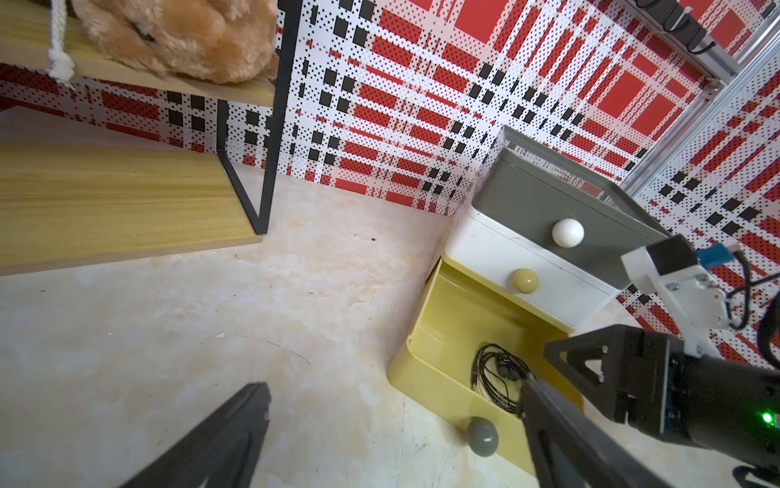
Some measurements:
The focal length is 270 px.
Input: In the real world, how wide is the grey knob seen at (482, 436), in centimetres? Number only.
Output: 2.8
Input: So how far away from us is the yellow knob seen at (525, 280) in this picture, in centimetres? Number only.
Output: 32.2
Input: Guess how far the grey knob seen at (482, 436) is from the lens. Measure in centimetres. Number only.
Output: 24.4
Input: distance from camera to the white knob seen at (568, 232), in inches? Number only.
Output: 11.1
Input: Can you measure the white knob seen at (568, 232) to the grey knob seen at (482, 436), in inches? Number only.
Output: 8.0
